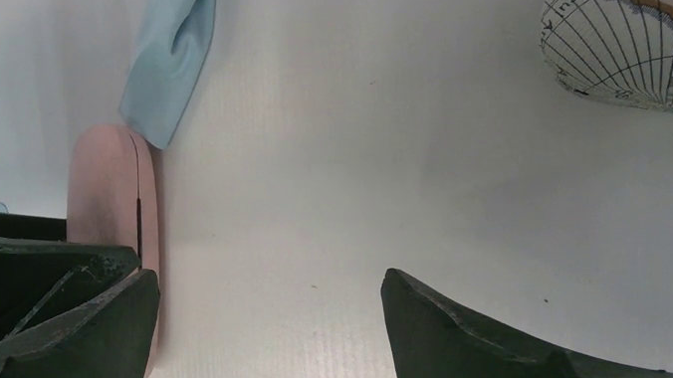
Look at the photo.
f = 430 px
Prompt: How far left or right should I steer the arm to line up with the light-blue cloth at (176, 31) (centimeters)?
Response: 4.7 cm left.

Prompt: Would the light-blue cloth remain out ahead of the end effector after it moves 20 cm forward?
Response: No.

